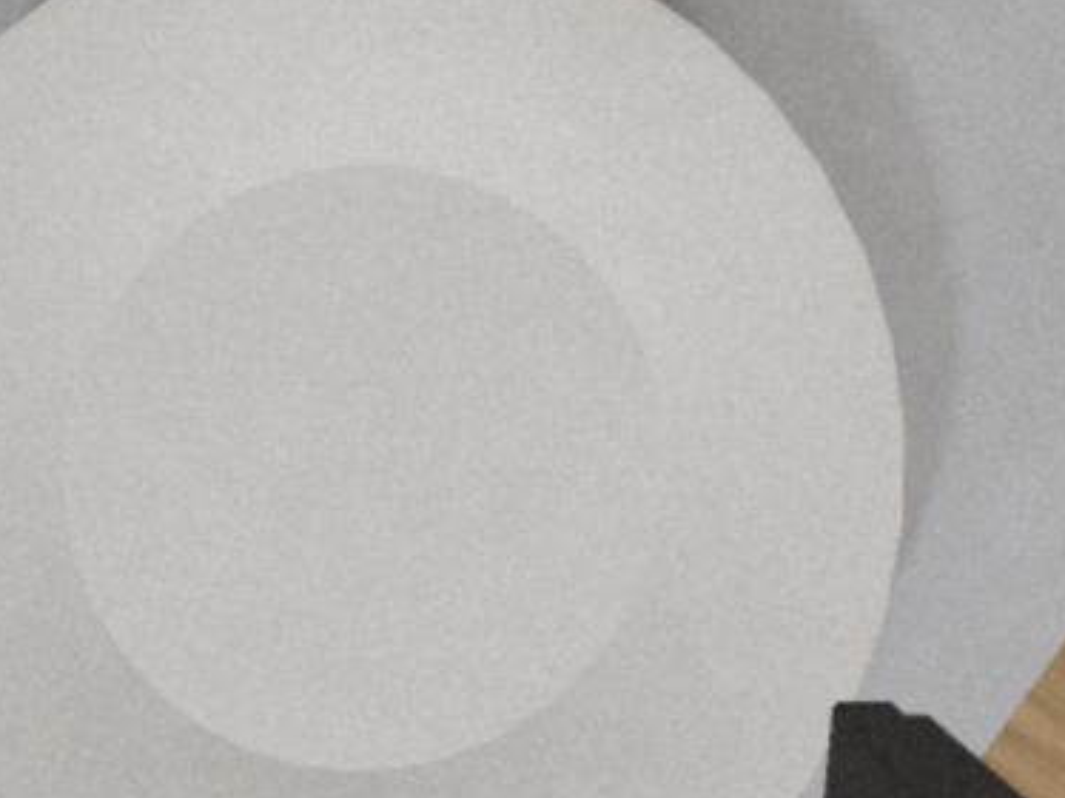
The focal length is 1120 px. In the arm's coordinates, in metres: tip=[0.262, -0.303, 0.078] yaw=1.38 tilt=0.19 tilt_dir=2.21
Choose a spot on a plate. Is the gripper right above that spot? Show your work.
Plate: at (345, 471)
Going straight down, the gripper lands at: (291, 547)
Gap right in the image: about 0.011 m
Gap up in the image: about 0.015 m
Image right, in the arm's axes = (cos(yaw), sin(yaw)) = (cos(1.38), sin(1.38)) = (0.190, 0.982)
Image up, in the arm's axes = (-sin(yaw), cos(yaw)) = (-0.982, 0.190)
Move = gap right * image right + gap up * image up = 0.011 * (0.190, 0.982) + 0.015 * (-0.982, 0.190) = (-0.013, 0.014) m
Target = tip + move = (0.262, -0.303) + (-0.013, 0.014) = (0.249, -0.289) m
Length of the move = sqrt((-0.013)^2 + 0.014^2) = 0.019 m
Lined up (within 0.02 m)? 0.019 < 0.02, so yes
